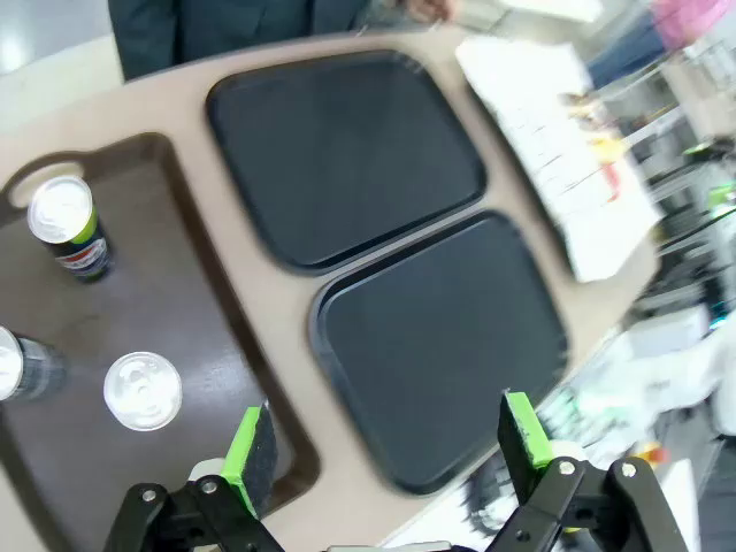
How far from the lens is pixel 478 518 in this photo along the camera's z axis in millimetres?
598

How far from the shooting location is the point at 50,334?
1.002 feet

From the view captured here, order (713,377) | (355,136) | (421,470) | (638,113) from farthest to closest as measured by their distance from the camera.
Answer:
(638,113) → (713,377) → (355,136) → (421,470)

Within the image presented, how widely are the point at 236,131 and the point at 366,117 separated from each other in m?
0.167

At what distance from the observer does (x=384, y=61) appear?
0.536m

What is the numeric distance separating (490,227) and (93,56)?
51.13 inches

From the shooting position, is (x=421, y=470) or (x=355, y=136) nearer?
(x=421, y=470)

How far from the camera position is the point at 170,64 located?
0.486 metres

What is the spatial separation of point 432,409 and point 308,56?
1.532 ft

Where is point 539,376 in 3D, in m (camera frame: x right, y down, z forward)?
(0.236, 0.130, 0.532)

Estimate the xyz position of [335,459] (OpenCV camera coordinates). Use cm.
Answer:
(-3.3, 17.9, 39.5)

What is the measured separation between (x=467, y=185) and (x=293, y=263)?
269 mm

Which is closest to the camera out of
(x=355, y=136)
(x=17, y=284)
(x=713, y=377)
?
(x=17, y=284)

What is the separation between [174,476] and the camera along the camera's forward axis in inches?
12.78

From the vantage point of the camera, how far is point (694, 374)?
61.5 centimetres

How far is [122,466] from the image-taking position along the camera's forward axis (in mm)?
307

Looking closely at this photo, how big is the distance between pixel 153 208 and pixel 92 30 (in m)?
1.206

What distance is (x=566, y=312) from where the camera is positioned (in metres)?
0.584

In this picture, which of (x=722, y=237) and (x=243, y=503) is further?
(x=722, y=237)

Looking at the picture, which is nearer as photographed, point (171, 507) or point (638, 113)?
point (171, 507)

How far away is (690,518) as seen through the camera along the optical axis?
915 millimetres

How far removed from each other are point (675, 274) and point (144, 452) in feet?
8.096

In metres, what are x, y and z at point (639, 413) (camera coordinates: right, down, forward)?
(0.570, 0.275, 0.715)
